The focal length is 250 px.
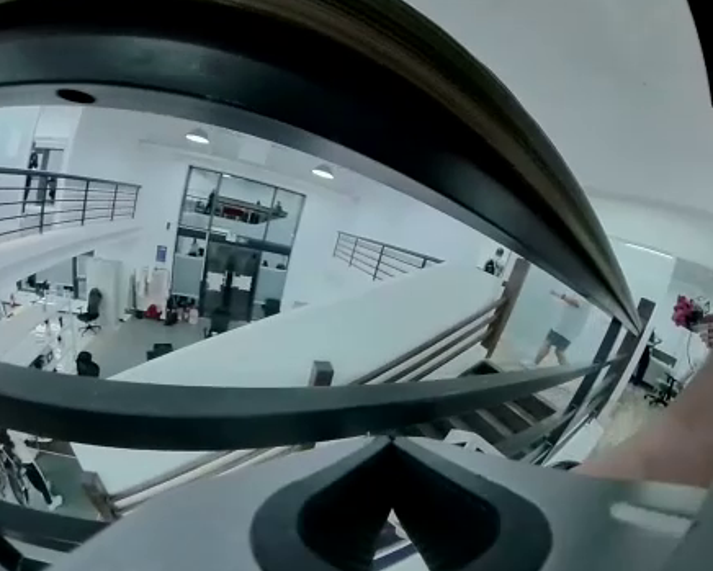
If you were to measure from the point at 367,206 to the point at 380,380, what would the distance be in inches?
214.92

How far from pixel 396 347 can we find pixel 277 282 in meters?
6.327

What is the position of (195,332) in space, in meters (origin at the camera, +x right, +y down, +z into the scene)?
(-4.369, 1.171, 6.067)

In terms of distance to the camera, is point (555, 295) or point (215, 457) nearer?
point (215, 457)

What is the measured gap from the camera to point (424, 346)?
2183 millimetres

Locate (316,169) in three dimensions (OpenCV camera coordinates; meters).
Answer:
(-0.949, -2.690, 5.556)

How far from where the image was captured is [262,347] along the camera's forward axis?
1668mm

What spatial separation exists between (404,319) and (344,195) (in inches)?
249.86

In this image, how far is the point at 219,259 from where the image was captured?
6871 millimetres

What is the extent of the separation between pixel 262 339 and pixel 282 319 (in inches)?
7.72

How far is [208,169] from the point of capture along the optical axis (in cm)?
606.6

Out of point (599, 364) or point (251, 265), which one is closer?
point (599, 364)

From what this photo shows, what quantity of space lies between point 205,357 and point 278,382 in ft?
1.840

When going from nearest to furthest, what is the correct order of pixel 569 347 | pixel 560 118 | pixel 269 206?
pixel 560 118 → pixel 569 347 → pixel 269 206

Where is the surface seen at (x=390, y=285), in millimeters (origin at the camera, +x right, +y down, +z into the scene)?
(263, -3, 1936)

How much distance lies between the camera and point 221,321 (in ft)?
18.871

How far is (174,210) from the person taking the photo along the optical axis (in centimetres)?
587.0

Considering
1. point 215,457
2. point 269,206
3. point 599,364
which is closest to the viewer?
point 599,364

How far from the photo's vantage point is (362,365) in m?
2.006

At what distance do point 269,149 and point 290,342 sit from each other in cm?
481.7

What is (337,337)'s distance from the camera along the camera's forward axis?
1863 millimetres

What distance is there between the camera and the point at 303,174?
6.643 meters

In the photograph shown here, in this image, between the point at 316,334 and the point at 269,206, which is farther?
the point at 269,206
